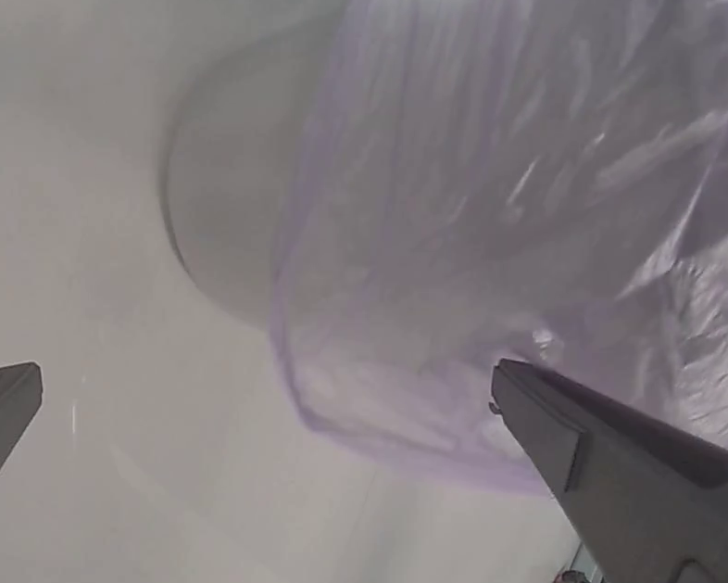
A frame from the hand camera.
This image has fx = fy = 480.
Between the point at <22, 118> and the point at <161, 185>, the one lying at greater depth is the point at <161, 185>.
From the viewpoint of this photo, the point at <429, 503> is 56.3 centimetres away.
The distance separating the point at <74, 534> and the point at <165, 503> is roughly 5.6 centimetres.
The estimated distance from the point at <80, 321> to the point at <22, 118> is 9.9 centimetres.
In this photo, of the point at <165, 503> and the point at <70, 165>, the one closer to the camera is the point at <70, 165>.
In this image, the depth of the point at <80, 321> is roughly 20.7 centimetres.
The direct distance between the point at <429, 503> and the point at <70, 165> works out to 52.1 centimetres.
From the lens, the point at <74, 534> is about 21.7 centimetres away.
